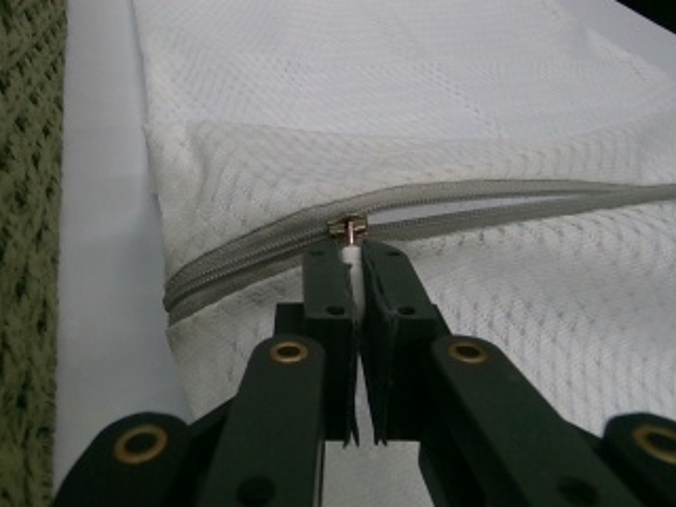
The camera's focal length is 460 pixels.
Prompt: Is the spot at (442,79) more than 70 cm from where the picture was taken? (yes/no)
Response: No

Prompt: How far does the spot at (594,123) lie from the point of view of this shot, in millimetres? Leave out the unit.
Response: 303

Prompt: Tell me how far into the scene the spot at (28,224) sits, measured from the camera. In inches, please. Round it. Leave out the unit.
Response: 5

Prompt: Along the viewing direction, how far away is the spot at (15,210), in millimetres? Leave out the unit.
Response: 117

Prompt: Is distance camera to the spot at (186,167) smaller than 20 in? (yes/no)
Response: Yes

